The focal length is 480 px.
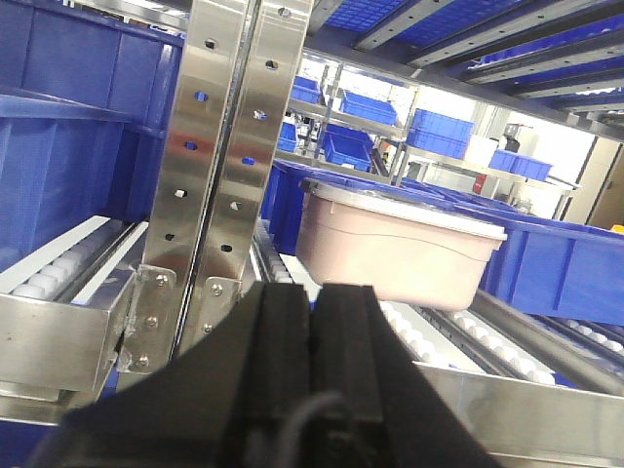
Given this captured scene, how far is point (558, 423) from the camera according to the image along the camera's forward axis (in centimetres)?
49.2

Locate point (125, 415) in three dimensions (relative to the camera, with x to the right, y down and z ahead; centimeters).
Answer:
(-2.2, 2.5, 6.0)

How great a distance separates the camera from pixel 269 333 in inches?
3.65

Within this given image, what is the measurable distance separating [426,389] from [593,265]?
37.03 inches

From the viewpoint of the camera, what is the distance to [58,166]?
0.522m

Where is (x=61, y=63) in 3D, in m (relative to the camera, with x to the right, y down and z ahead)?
(-0.396, -0.248, 0.804)

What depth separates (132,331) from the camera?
0.481m

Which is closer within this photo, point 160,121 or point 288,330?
point 288,330

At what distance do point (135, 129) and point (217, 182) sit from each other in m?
0.380

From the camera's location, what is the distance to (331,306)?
10.0 centimetres

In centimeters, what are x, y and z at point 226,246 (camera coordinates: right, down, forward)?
(-7.7, 3.4, 50.3)

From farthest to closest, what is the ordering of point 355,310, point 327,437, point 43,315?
point 43,315 > point 355,310 > point 327,437

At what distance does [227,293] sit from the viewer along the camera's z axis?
0.512m

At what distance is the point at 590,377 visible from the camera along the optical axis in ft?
2.019

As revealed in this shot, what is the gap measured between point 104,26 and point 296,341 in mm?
846

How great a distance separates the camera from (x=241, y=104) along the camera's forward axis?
46.1 cm

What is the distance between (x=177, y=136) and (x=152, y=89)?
17.21 inches

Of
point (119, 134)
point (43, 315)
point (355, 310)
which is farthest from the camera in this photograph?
point (119, 134)

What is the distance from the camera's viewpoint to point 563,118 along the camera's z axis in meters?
1.314

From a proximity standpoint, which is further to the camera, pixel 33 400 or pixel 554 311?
pixel 554 311

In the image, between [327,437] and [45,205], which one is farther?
[45,205]

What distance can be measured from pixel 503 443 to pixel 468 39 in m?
0.744

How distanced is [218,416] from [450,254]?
0.684m
